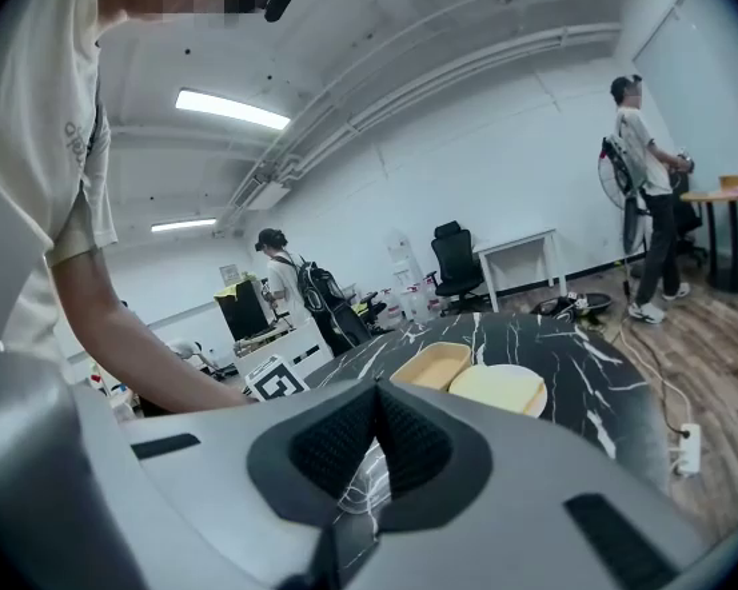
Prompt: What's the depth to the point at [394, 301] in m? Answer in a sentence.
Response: The z-distance from the camera to the point at [394, 301] is 3.04 m.

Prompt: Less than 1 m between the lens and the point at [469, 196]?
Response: No.

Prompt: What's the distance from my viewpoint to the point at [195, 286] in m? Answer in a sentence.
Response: The picture puts the point at [195, 286] at a depth of 3.86 m.

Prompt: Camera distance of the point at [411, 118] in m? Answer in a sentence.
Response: The range from the camera to the point at [411, 118] is 2.15 m.

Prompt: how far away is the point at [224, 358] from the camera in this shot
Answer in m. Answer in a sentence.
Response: In camera coordinates, the point at [224, 358] has a depth of 4.11 m.

